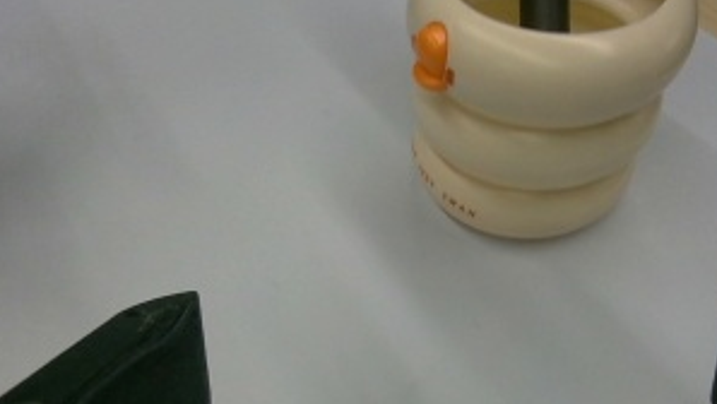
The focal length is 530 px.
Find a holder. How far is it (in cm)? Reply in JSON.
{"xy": [552, 104], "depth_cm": 16.8}
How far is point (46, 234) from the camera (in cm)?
25.2
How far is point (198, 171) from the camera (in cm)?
27.0
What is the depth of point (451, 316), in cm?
22.0
